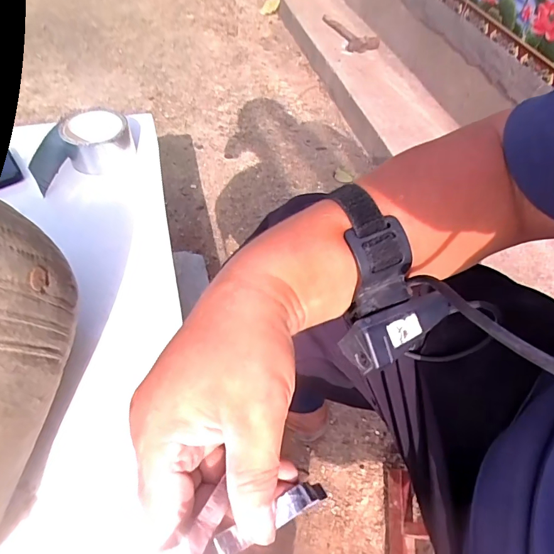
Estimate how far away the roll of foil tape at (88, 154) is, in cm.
57.3
